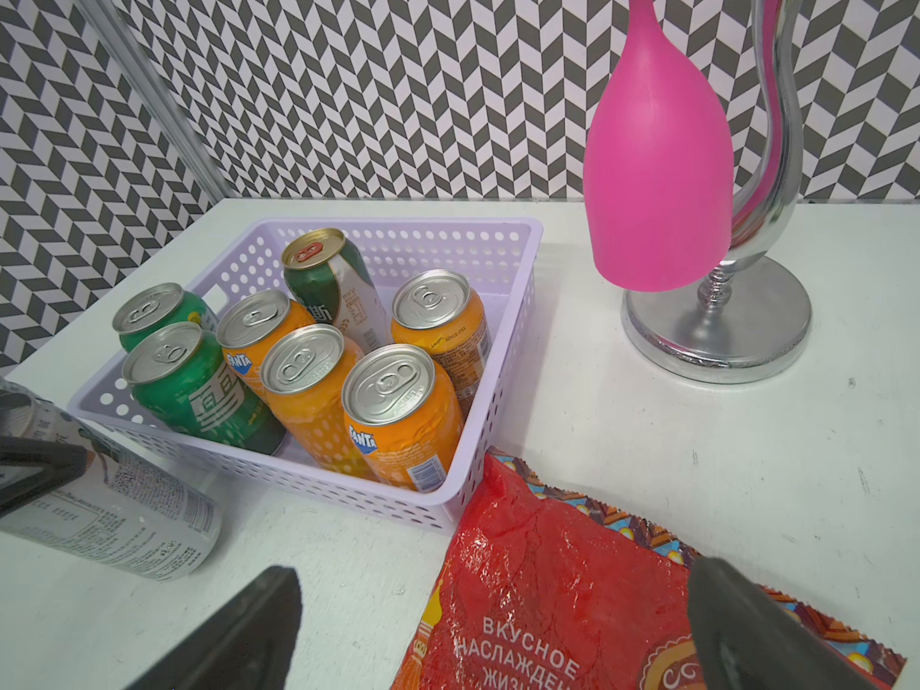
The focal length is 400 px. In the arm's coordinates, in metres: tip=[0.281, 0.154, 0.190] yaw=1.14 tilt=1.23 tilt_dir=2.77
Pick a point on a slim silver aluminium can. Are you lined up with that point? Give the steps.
Slim silver aluminium can: at (126, 517)
Spot straight below the gripper: (528, 681)
Gap right in the picture ≈ -0.223 m
Gap up in the picture ≈ 0.065 m
Picture right, in the arm's axes = (cos(yaw), sin(yaw)) = (cos(1.14), sin(1.14)) = (0.418, 0.909)
Picture up, in the arm's axes = (-sin(yaw), cos(yaw)) = (-0.909, 0.418)
Move = gap right · picture right + gap up · picture up = -0.223 · (0.418, 0.909) + 0.065 · (-0.909, 0.418) = (-0.152, -0.176) m
New position = tip + move = (0.281, 0.154) + (-0.152, -0.176) = (0.129, -0.022) m
Length of the move = √((-0.152)² + (-0.176)²) = 0.233 m
Lined up (within 0.02 m)? 0.233 ≥ 0.02, so no
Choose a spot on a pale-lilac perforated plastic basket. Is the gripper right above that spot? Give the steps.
Pale-lilac perforated plastic basket: at (484, 249)
Spot straight below the gripper: (528, 681)
Gap right in the picture ≈ -0.005 m
Gap up in the picture ≈ 0.296 m
Picture right, in the arm's axes = (cos(yaw), sin(yaw)) = (cos(1.14), sin(1.14)) = (0.418, 0.909)
Picture up, in the arm's axes = (-sin(yaw), cos(yaw)) = (-0.909, 0.418)
Move = gap right · picture right + gap up · picture up = -0.005 · (0.418, 0.909) + 0.296 · (-0.909, 0.418) = (-0.271, 0.119) m
New position = tip + move = (0.281, 0.154) + (-0.271, 0.119) = (0.010, 0.273) m
Length of the move = √((-0.271)² + 0.119²) = 0.296 m
Lined up (within 0.02 m)? 0.296 ≥ 0.02, so no
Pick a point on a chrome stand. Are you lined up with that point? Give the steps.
Chrome stand: at (721, 329)
Spot straight below the gripper: (528, 681)
Gap right in the picture ≈ 0.175 m
Gap up in the picture ≈ 0.201 m
Picture right, in the arm's axes = (cos(yaw), sin(yaw)) = (cos(1.14), sin(1.14)) = (0.418, 0.909)
Picture up, in the arm's axes = (-sin(yaw), cos(yaw)) = (-0.909, 0.418)
Move = gap right · picture right + gap up · picture up = 0.175 · (0.418, 0.909) + 0.201 · (-0.909, 0.418) = (-0.110, 0.243) m
New position = tip + move = (0.281, 0.154) + (-0.110, 0.243) = (0.171, 0.397) m
Length of the move = √((-0.110)² + 0.243²) = 0.267 m
Lined up (within 0.02 m)? 0.267 ≥ 0.02, so no
